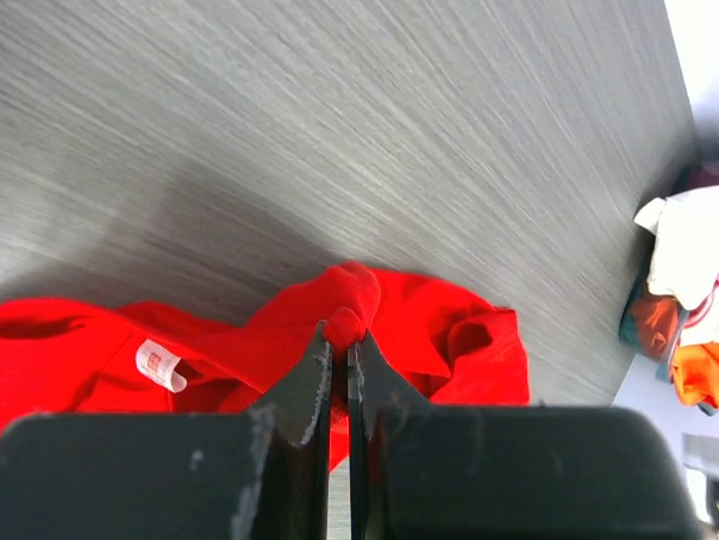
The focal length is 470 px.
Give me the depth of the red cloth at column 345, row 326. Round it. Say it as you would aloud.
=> Thirteen centimetres.
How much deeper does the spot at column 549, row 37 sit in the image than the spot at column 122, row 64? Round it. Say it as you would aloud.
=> Twenty centimetres.
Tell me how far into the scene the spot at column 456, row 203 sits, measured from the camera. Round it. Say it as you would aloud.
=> Forty centimetres.
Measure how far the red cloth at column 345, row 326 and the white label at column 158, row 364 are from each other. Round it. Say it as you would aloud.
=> Fifteen centimetres.
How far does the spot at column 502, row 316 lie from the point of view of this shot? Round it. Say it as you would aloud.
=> Forty-six centimetres.
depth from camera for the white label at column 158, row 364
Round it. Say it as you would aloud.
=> Twenty-four centimetres.
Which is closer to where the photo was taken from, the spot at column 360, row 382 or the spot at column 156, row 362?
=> The spot at column 360, row 382.
